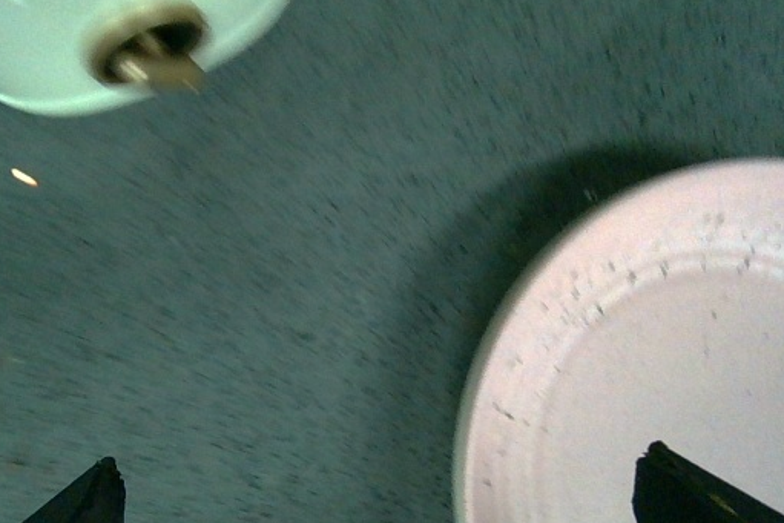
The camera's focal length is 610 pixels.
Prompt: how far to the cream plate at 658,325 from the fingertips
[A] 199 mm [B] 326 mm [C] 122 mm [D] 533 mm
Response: [A]

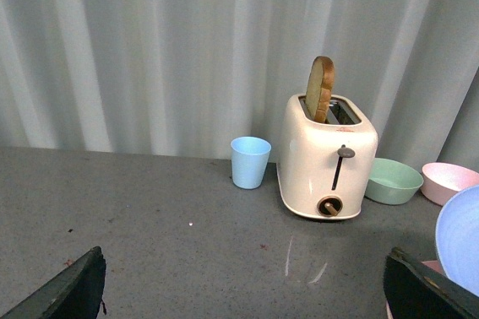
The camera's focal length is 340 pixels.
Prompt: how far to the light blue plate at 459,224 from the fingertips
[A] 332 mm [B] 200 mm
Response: [A]

